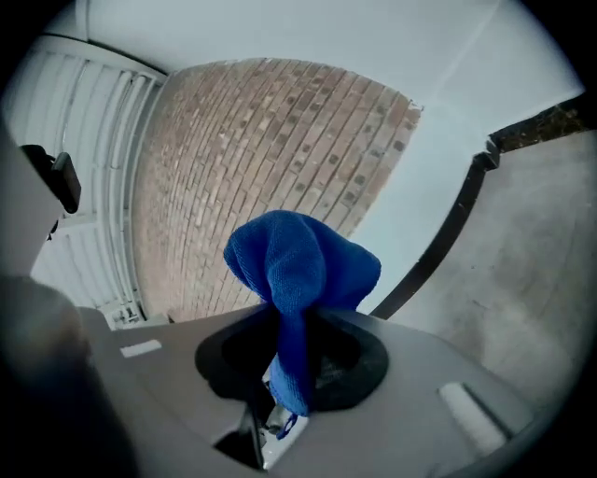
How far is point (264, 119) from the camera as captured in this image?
0.503 metres

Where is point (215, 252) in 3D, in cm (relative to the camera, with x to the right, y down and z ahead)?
(-43.8, 9.7, 71.9)

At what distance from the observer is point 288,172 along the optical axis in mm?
523

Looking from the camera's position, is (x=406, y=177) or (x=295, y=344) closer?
(x=295, y=344)

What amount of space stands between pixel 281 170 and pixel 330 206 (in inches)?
9.49

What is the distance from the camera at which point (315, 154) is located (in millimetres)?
480

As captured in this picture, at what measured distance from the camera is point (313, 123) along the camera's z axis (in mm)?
456

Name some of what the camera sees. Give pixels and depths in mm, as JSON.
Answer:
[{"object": "cloth", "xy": [300, 271], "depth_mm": 91}]

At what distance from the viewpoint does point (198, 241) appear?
0.749 metres

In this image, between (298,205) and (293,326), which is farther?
(298,205)

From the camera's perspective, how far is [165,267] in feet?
3.186

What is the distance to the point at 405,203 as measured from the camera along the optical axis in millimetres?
401

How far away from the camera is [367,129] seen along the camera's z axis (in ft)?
1.337

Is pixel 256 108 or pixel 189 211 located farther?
pixel 189 211

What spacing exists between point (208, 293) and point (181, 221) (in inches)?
20.02

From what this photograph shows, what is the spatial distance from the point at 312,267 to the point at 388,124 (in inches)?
23.89

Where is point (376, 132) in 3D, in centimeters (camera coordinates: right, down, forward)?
(29.1, -36.9, 40.0)

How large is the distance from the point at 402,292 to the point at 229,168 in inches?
35.05
